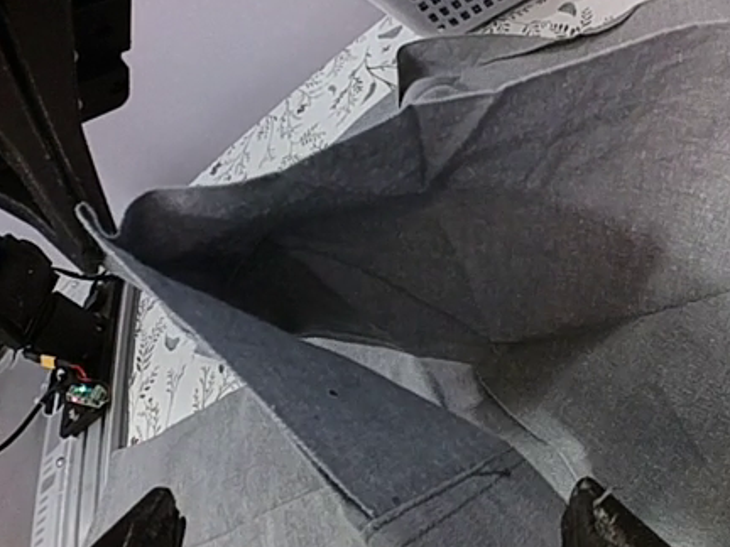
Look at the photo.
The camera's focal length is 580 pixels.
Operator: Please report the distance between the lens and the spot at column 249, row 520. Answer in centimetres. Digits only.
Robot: 28.6
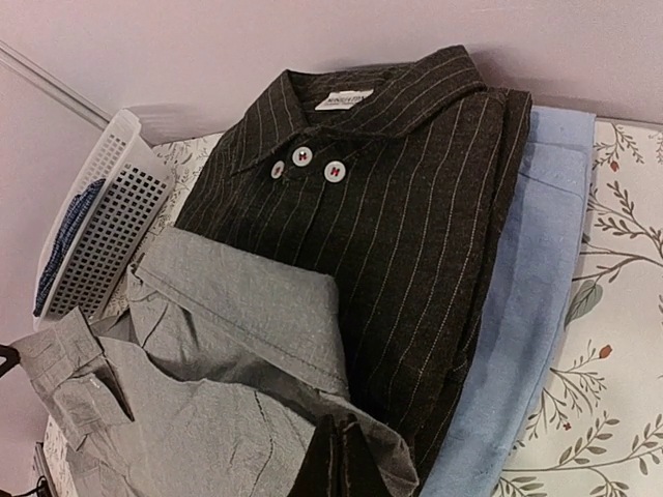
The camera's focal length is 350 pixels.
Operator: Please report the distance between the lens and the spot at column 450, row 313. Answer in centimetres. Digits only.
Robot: 12.2
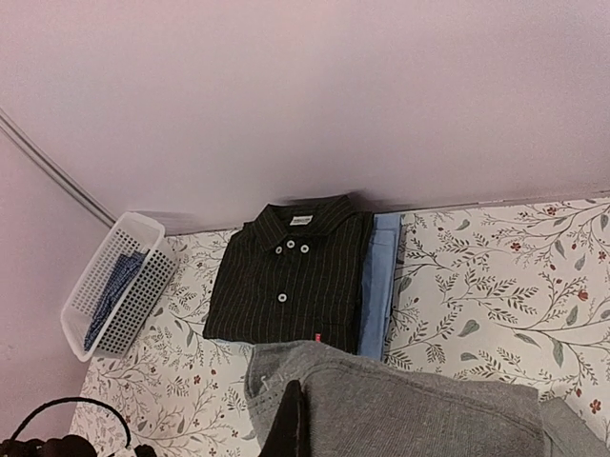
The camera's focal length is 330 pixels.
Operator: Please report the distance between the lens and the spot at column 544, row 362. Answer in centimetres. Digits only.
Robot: 30.5
